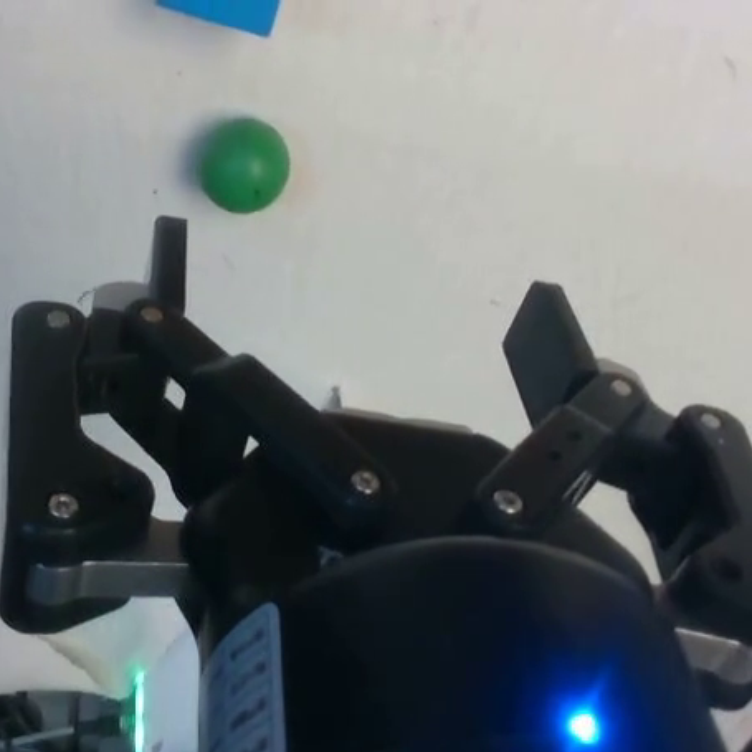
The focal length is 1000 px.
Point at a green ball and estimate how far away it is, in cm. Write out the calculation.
Pixel: (245, 166)
Edges: (244, 119), (244, 212)
Apparent size = 212 − 119 = 93 px
True size ≈ 4.2 cm
Depth = focal length × true size ÷ apparent size = 1000 × 4.2 ÷ 93 = 45.2 cm
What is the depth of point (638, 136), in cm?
50.4
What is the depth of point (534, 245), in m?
0.542
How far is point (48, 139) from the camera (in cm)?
49.2
